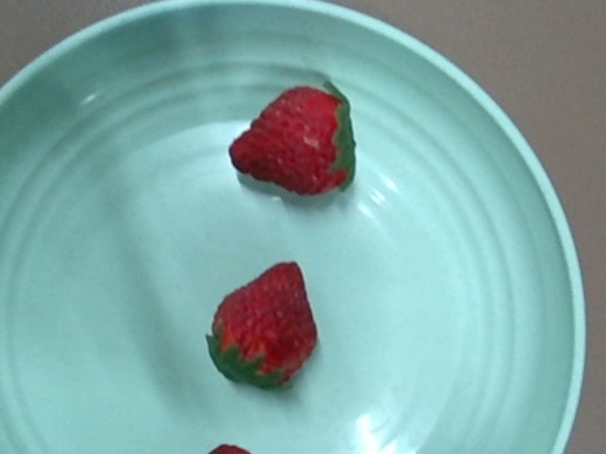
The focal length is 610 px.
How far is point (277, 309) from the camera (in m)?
0.176
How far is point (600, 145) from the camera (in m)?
0.198
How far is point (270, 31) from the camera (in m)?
0.175
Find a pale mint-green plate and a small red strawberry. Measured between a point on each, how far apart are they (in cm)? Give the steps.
Pale mint-green plate: at (89, 225), depth ~ 18.9 cm
Small red strawberry: at (263, 337), depth ~ 17.2 cm
Gap across the image ~ 6.5 cm
Depth gap = 18.9 - 17.2 = 1.7 cm
Distance = sqrt(gap across the image**2 + depth gap**2) = sqrt(6.5**2 + 1.7**2) = 6.7 cm
